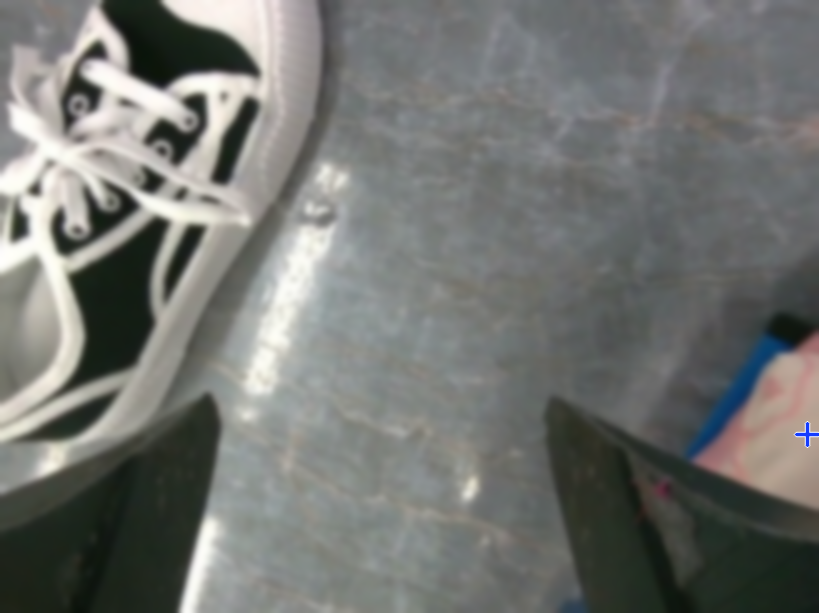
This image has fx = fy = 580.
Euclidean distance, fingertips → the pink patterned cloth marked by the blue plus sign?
0.123 m
